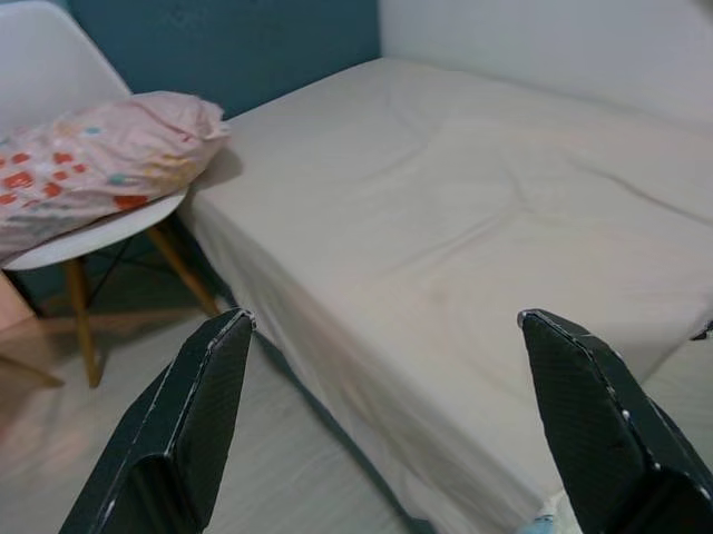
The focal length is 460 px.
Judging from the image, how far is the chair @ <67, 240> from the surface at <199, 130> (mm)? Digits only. 349
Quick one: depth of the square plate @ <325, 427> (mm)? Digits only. not in the image
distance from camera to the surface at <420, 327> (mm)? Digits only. 607
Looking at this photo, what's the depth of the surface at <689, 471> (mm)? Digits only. 64
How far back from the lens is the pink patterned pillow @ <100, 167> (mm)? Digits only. 886
